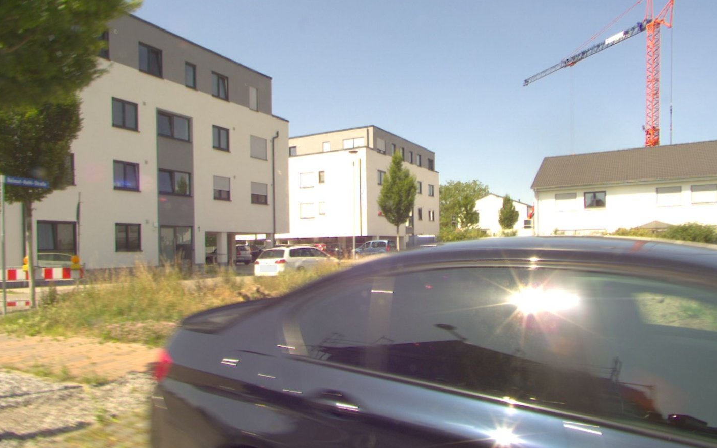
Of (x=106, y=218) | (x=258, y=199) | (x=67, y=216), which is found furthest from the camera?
(x=258, y=199)

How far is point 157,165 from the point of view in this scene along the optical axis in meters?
25.3

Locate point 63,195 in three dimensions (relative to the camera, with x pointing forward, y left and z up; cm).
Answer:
(2103, 1257, 118)

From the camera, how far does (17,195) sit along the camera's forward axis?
11533mm

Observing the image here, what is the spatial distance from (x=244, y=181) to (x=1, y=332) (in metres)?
23.1

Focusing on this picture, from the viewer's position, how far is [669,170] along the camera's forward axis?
126 feet

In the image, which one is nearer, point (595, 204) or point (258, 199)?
point (258, 199)

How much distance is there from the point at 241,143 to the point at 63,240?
491 inches

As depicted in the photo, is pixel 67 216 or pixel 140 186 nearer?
pixel 67 216

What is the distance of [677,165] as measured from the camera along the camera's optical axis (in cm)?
3888

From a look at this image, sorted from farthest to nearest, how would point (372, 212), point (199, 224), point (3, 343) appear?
point (372, 212) > point (199, 224) > point (3, 343)

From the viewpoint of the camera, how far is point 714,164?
1474 inches

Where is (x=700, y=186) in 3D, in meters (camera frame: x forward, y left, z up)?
(36.45, -24.44, 2.51)

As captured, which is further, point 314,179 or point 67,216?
point 314,179

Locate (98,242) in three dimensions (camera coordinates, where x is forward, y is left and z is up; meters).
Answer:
(22.33, 11.75, -0.82)

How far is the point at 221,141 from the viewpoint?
29.6 meters

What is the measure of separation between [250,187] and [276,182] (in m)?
2.68

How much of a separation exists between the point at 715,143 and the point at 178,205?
136 ft

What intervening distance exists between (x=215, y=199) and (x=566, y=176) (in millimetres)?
29010

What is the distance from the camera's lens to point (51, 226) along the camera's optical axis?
20.7 m

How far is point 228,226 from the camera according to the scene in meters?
29.7

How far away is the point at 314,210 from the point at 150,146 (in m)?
23.9

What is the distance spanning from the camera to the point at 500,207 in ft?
223
